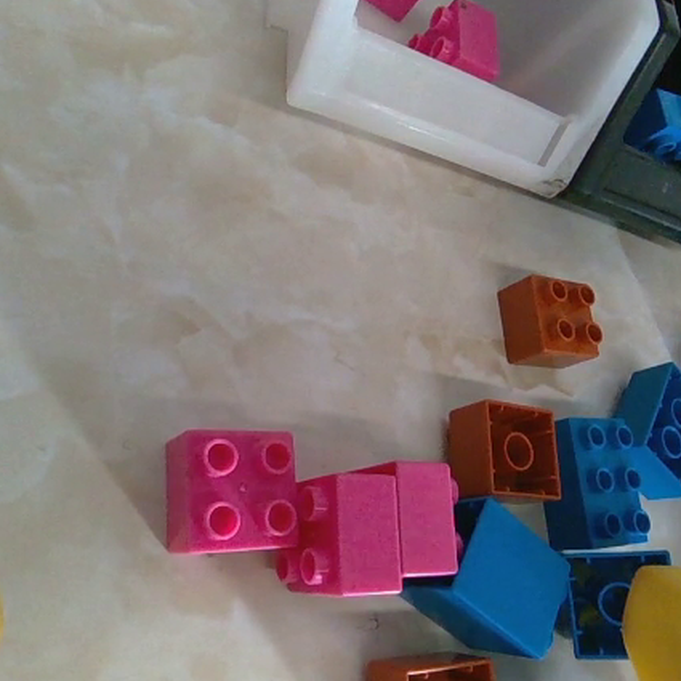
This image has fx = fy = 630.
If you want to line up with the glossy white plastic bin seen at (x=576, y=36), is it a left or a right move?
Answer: right
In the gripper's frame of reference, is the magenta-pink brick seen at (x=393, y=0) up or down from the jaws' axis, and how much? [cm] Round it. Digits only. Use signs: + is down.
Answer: -9
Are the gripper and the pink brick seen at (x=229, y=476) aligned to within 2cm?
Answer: no
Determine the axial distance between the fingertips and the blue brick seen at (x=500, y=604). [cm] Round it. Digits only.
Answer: 6
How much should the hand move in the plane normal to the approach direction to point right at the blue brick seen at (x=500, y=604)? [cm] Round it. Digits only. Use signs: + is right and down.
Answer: 5, 7
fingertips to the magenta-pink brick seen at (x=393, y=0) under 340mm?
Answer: yes
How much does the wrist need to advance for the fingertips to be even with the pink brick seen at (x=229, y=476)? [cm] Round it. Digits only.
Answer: 7
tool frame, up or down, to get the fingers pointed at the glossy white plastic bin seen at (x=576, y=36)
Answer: up
